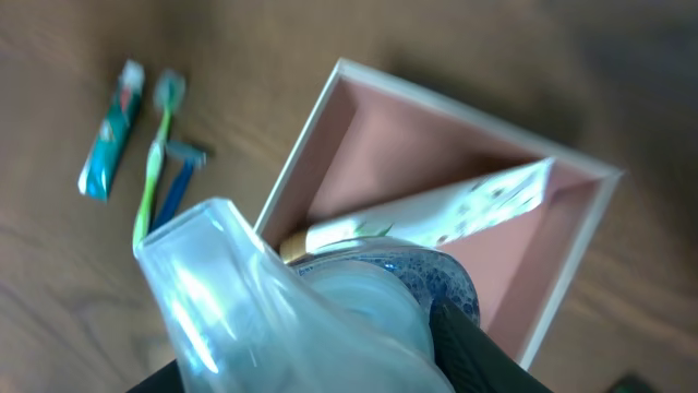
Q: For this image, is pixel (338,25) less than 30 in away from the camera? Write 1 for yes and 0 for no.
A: 1
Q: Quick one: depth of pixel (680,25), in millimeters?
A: 293 mm
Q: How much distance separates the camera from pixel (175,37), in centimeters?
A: 38.2 cm
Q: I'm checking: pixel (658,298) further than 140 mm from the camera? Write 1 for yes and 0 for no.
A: 1
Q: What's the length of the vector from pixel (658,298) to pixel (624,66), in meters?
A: 0.192 m
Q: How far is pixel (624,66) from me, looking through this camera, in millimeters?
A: 297 mm
